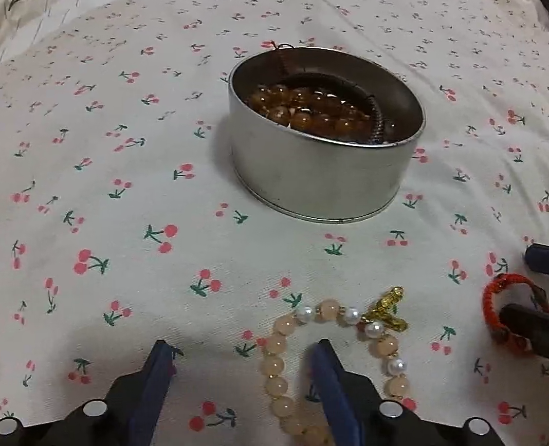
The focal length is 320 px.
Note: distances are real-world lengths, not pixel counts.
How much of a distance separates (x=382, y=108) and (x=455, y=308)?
0.11m

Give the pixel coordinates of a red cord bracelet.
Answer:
[488,302]

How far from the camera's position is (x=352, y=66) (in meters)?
0.17

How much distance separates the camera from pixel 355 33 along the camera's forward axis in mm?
252

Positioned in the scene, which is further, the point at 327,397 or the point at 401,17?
the point at 401,17

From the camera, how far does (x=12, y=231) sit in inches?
5.52

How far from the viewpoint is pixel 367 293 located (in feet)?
0.41

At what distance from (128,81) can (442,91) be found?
235mm

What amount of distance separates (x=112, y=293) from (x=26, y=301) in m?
0.06

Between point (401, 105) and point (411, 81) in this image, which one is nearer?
point (401, 105)

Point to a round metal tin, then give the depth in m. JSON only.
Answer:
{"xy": [323, 179], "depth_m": 0.131}

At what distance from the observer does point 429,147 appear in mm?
183

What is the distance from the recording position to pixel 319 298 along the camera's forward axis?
124 mm

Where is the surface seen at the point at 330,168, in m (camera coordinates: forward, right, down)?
(0.125, 0.022, -0.022)

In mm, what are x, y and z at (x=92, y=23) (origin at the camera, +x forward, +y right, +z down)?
(298, -218, -269)

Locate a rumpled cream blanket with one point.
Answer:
(35, 4)

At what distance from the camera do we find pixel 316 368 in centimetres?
10.1

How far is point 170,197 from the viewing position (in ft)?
0.49

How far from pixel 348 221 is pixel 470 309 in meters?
0.07

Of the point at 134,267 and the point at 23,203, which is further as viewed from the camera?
the point at 23,203
